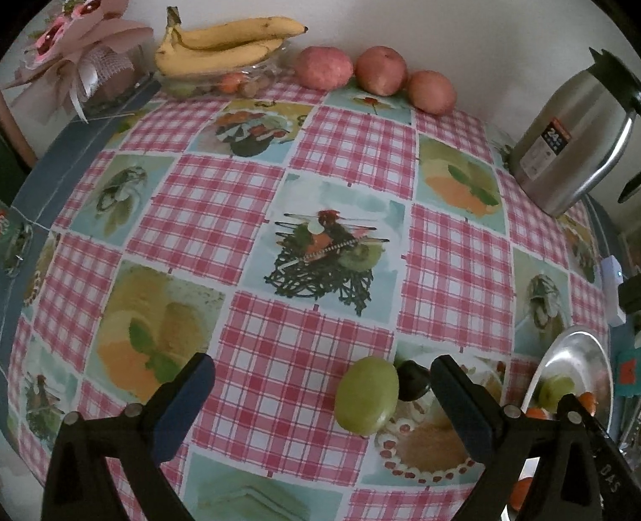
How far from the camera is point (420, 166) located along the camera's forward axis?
0.841 feet

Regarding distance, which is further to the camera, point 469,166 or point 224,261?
point 469,166

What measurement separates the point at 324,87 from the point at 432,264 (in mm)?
273

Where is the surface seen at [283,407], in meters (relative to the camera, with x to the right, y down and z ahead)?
(-0.026, 0.101, 0.157)

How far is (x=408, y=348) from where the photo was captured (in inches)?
7.09

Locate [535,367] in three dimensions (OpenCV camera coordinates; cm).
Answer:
(21.7, 10.2, 17.6)

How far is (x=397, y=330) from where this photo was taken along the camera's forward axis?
7.30 inches

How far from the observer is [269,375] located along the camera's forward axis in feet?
0.54

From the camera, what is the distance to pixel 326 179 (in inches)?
9.39

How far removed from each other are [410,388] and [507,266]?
170mm

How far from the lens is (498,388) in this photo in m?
0.17

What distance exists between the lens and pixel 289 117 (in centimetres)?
27.5

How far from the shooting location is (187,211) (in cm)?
21.5

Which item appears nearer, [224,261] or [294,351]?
[294,351]

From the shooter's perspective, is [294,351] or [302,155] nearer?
[294,351]

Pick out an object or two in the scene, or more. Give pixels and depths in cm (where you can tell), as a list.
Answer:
- green fruit (367, 395): 13.5 cm
- small dark plum (413, 381): 15.3 cm
- pink bouquet (84, 58)

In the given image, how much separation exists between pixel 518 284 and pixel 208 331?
0.29 metres

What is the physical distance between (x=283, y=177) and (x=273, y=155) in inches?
1.32
